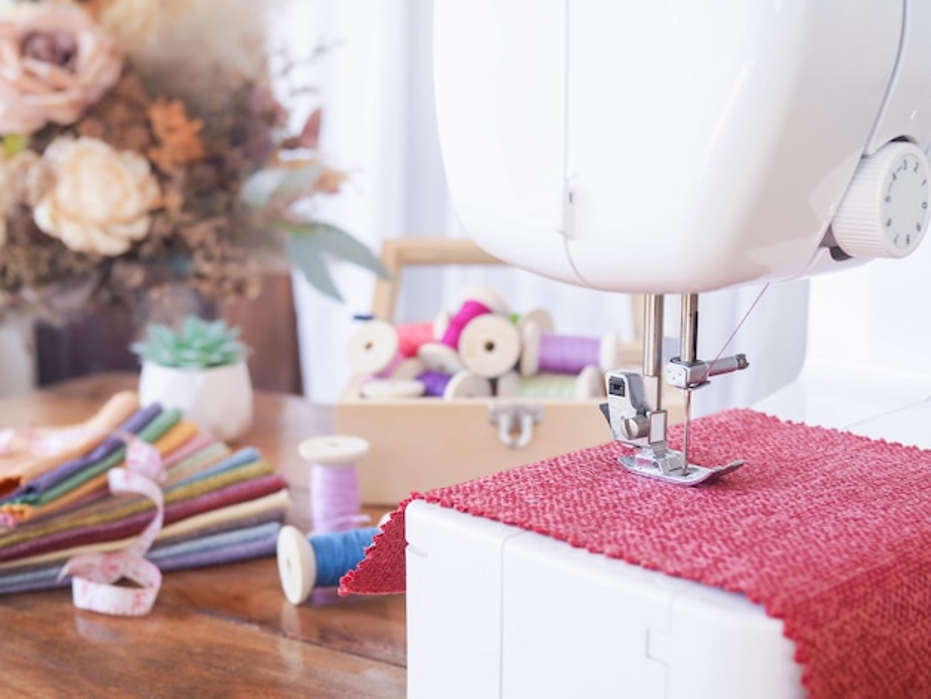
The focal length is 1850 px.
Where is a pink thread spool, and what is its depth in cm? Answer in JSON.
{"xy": [565, 351], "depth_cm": 103.4}
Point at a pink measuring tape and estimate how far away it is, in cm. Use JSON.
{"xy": [130, 558], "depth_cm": 85.8}
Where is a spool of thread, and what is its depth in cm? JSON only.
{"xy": [319, 558], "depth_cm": 82.9}
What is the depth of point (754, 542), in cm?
63.2
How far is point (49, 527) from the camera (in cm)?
85.4
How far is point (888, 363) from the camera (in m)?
0.81
